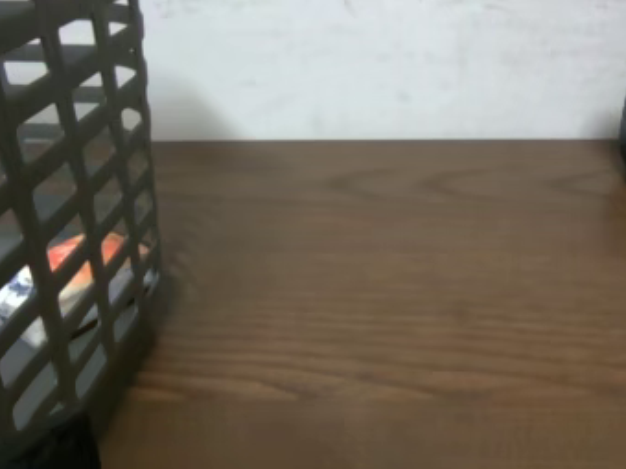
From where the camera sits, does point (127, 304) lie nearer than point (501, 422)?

no

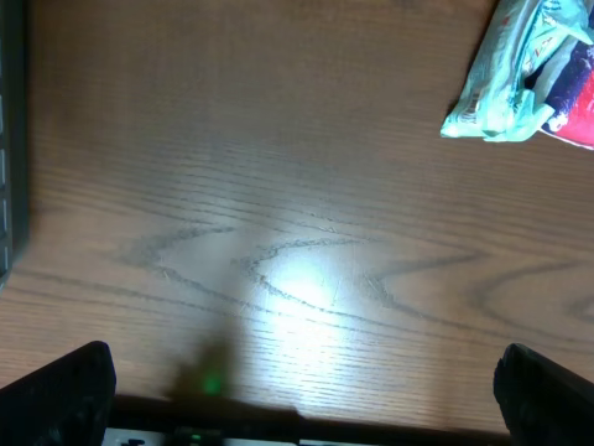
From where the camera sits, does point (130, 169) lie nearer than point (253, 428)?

yes

